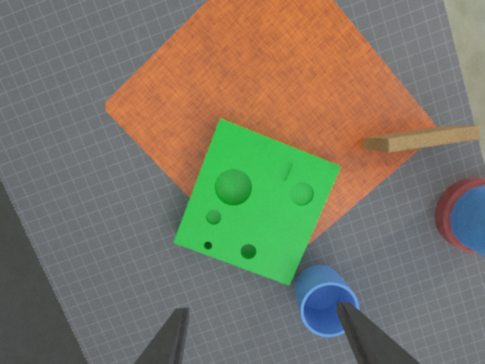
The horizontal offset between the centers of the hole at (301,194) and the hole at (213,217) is 0.104 meters.
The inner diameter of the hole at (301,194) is 0.027 meters.
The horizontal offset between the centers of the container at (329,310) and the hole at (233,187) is 0.172 meters.
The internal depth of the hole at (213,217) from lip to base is 0.008 meters.
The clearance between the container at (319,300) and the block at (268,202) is 0.012 meters.
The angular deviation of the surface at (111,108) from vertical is 90 deg.
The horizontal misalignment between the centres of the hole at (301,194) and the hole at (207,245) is 0.124 meters.
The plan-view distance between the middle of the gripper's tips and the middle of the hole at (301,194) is 0.061 meters.
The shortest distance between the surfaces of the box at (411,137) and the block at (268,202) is 0.037 meters.
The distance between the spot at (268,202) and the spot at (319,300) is 0.151 meters.
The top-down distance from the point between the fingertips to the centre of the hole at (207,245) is 0.073 meters.
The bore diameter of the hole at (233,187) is 0.042 meters.
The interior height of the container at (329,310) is 0.050 meters.
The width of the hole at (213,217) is 0.018 meters.
